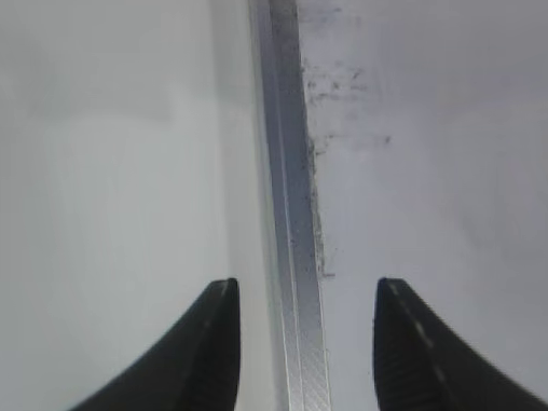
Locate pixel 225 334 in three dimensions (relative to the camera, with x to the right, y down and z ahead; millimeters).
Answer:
(-9, 24, 101)

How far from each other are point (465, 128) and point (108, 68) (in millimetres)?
139

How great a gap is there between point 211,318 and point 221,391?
0.045 feet

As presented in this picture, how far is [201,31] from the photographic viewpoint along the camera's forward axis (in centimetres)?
19.9

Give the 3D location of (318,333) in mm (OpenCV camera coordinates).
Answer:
(17, 48, 202)

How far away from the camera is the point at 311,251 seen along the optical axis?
0.201 metres

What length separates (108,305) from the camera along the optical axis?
196 millimetres

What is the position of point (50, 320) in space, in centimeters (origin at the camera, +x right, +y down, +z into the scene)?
(-7.8, 4.0, 19.3)

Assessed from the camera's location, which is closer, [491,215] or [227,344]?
[227,344]

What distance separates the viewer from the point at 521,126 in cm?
21.4

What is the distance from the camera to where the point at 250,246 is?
20.4 centimetres

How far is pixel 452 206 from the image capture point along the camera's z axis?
0.210 metres

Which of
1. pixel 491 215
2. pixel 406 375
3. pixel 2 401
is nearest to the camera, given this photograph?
pixel 406 375

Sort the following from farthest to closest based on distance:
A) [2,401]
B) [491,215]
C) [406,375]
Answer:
1. [491,215]
2. [2,401]
3. [406,375]

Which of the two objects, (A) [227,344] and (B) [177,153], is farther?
(B) [177,153]

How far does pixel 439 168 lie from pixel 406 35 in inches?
2.15

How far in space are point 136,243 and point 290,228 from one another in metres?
0.057

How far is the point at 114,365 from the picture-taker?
0.198 metres

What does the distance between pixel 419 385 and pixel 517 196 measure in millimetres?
154

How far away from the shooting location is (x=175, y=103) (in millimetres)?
198

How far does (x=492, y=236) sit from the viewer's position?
0.213 m

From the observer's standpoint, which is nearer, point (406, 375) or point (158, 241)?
point (406, 375)

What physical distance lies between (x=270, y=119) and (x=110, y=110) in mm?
58
